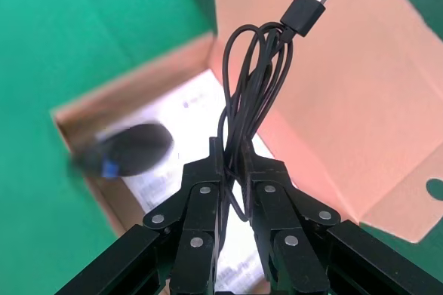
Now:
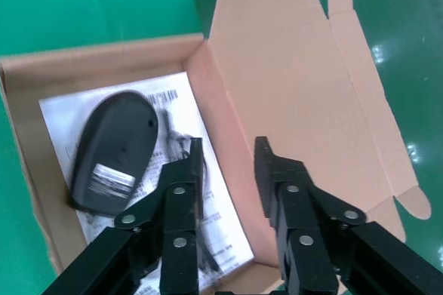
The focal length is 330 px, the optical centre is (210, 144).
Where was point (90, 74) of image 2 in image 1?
[126, 100]
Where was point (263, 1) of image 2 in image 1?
out of view
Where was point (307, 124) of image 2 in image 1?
[339, 81]
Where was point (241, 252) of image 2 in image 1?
hidden
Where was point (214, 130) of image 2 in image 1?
hidden
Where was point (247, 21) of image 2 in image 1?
[249, 3]
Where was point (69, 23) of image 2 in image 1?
[99, 63]
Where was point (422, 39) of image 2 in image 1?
out of view
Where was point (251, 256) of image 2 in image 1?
hidden
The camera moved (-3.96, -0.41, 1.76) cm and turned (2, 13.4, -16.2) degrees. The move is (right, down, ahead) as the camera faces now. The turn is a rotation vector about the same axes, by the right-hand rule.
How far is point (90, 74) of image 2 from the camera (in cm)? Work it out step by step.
In image 1: (126, 100)
Lens distortion: small
With the camera's turn undone = (126, 100) rotated by (-2, -13.4, 16.2) degrees = (55, 73)
Shift in x = 55 - 90 = -35 px
Pixels from centre = 55 - 210 = -155 px
Depth = (focal length × move right - pixels from centre × move ahead) / shift = (330 × (-3.96) - (-155) × 1.76) / (-35) = (-1306.8 - (-272.8)) / (-35) = -1034 / (-35) = 29.5 cm
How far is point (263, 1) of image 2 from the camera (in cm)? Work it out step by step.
In image 1: out of view, so can't triangulate
Depth ≈ 35.6 cm
